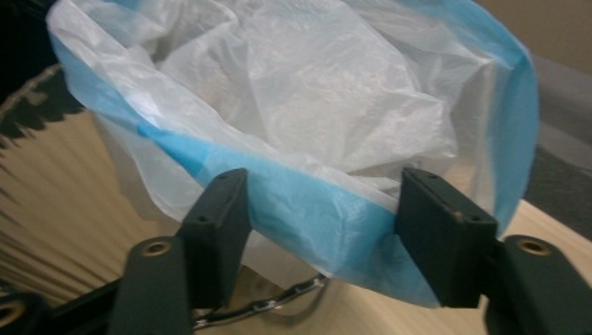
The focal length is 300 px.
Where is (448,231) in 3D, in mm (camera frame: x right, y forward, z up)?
(36, 71, -15)

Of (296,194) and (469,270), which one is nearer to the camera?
(469,270)

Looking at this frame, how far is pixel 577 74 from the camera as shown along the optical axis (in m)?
1.76

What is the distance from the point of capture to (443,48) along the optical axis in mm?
147

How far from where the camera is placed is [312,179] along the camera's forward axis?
0.10m

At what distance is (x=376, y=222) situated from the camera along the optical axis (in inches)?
3.72

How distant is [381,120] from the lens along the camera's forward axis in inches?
4.73

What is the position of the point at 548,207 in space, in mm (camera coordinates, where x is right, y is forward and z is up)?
(976, 1164, -153)

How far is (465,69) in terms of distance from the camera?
0.14 meters

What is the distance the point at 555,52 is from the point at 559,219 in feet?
2.21

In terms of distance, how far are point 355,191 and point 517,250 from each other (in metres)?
0.04

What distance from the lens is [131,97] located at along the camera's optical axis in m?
0.13

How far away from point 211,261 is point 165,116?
76 millimetres

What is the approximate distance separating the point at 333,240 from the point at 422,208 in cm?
2.8

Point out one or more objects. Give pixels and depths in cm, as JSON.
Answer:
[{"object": "bag", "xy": [314, 210], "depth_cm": 9.5}]

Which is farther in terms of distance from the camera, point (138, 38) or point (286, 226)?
point (138, 38)

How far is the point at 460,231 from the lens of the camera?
0.220 ft

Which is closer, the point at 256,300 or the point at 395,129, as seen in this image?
the point at 395,129
